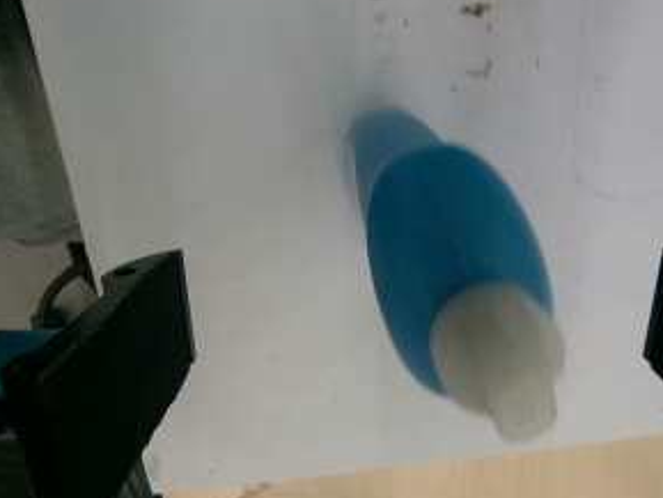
Estimate the camera's range to the blue bottle at <450, 244>. In centimetres, please. A rough figure will do.

14

For the spot at pixel <476, 320> and the spot at pixel <349, 173>, which is farther from the camera?

spot at pixel <349, 173>

Given 20 cm, is the spot at pixel <164, 86> nearer the camera than that? (yes/no)

No.

How far off is the spot at pixel <24, 33> from whoever took this picture? In centimetres, please. A rough figure will do.

34

